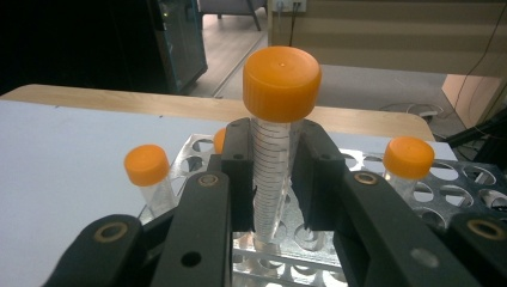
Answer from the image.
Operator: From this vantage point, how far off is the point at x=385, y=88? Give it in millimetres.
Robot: Close to 1889mm.
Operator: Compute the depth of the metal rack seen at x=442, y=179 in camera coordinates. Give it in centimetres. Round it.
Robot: It's 18cm away.
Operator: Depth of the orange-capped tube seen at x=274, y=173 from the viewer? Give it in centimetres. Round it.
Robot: Somewhere near 8cm.
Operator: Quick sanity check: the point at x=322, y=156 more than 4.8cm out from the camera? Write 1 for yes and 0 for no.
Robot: 1
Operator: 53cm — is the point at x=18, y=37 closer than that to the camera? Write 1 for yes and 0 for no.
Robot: 0
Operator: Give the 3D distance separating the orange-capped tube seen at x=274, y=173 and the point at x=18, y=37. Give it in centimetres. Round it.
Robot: I'd say 141cm.
